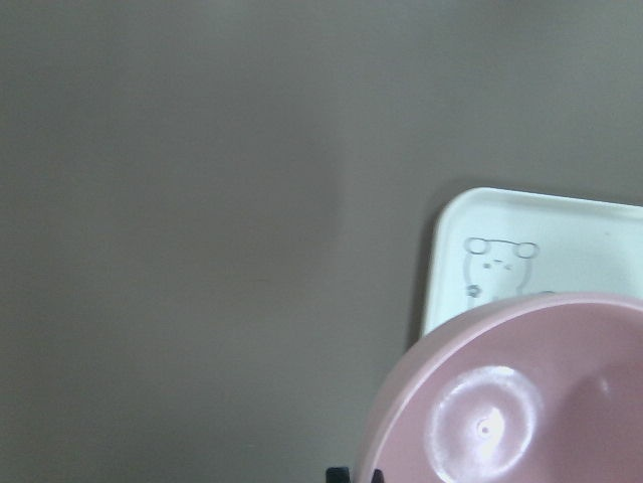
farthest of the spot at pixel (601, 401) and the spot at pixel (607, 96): the spot at pixel (607, 96)
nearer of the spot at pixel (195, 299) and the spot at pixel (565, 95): the spot at pixel (195, 299)
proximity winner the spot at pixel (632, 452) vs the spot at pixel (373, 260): the spot at pixel (632, 452)
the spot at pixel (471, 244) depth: 34.3 cm
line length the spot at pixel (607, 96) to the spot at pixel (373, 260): 23.0 cm
